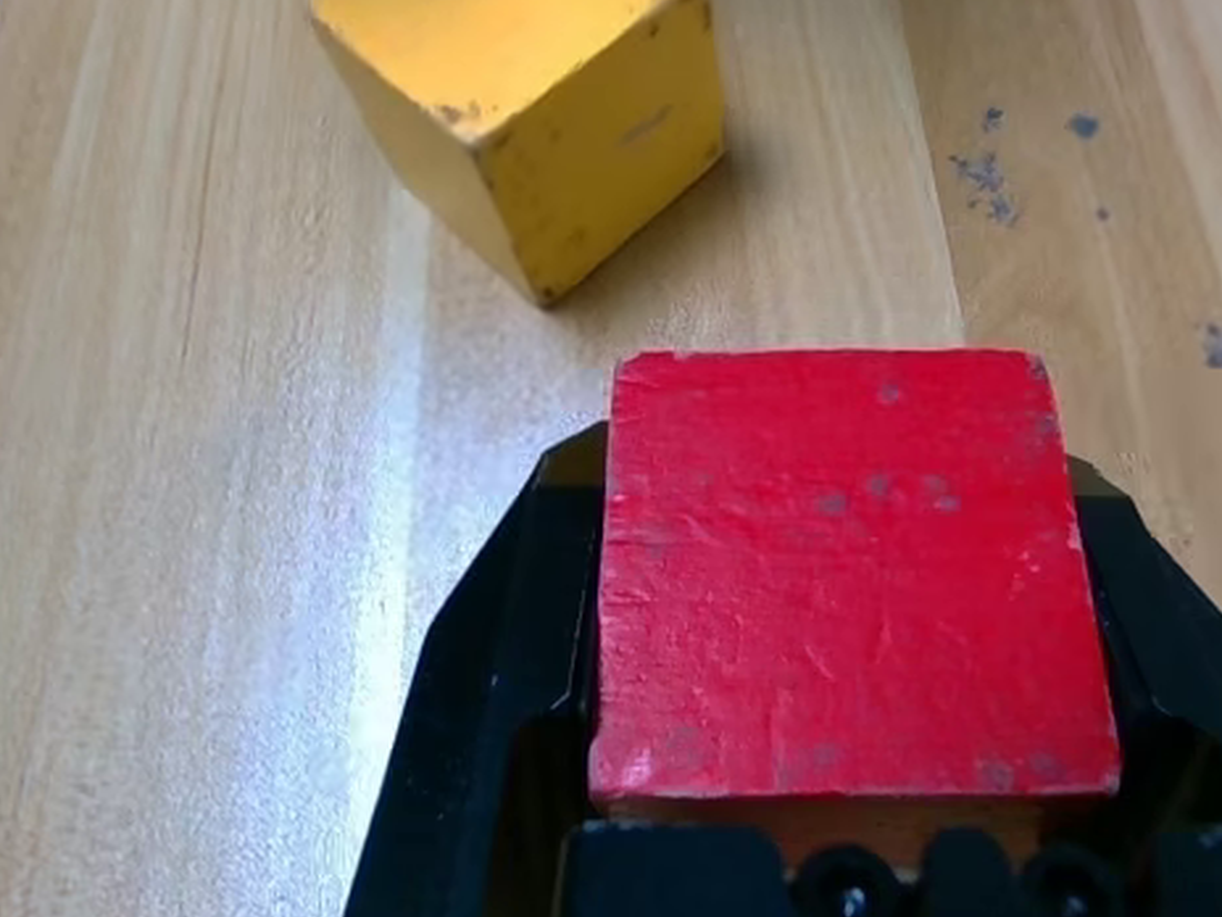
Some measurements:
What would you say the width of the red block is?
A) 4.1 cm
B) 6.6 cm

A

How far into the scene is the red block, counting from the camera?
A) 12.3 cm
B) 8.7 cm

B

